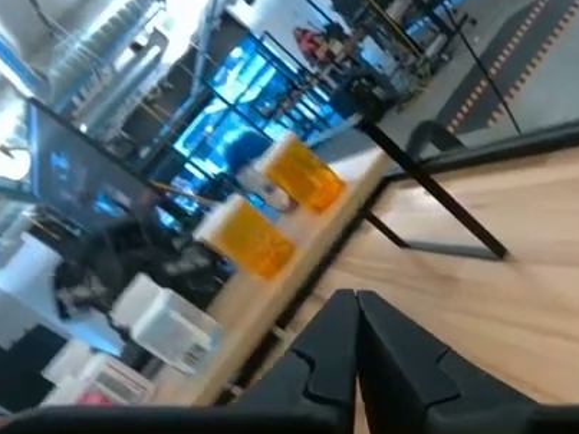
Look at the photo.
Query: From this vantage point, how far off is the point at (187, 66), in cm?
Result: Maybe 416.8 centimetres.
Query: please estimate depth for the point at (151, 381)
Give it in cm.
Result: Around 47.1 centimetres.
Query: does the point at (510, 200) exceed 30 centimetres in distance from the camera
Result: Yep
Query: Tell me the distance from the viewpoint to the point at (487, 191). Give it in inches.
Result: 19.4 inches.
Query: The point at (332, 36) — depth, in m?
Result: Roughly 4.241 metres.
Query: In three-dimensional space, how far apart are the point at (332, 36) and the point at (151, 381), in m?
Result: About 4.212 metres apart.
